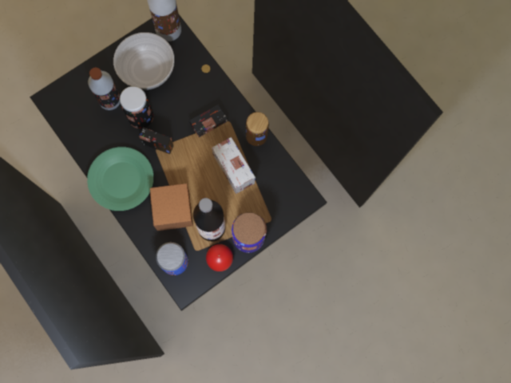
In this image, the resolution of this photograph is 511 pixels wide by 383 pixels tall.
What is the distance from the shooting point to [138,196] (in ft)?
5.79

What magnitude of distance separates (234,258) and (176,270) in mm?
178

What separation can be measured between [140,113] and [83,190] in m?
1.14

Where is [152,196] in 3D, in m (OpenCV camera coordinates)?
(-0.275, 0.014, 1.695)

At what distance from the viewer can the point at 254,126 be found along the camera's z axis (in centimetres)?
170.6

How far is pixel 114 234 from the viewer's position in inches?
106.48

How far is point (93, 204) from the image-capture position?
8.968 ft

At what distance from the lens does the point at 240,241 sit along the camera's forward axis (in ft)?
5.29

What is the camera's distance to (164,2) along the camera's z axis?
1695 mm

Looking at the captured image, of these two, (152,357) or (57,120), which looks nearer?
(57,120)

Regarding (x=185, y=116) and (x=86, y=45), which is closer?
(x=185, y=116)

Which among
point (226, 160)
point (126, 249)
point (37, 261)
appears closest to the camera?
point (37, 261)

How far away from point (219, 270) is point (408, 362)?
126.0 cm

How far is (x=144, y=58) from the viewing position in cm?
187.1

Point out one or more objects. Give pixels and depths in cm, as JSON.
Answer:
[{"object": "jar", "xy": [248, 232], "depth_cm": 161.8}]

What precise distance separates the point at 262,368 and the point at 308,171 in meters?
0.86

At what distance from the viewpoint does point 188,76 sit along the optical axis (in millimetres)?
1865

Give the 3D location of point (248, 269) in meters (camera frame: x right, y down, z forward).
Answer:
(-0.029, 0.327, 2.682)
